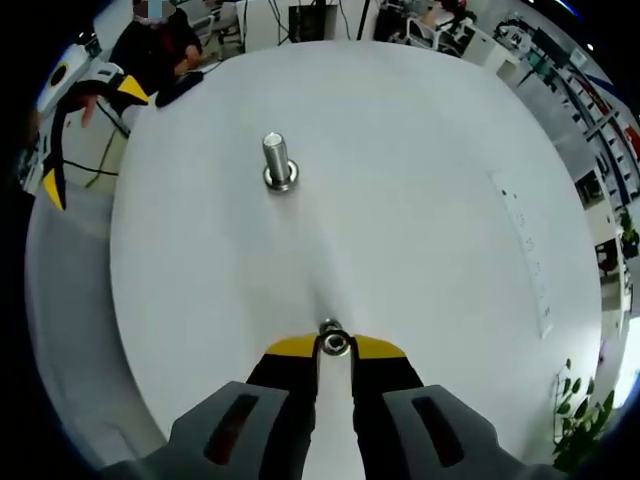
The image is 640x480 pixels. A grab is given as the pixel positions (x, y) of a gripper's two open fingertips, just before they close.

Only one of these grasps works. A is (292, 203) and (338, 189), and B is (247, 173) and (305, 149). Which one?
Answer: B

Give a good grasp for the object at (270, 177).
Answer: [[255, 168], [299, 158]]

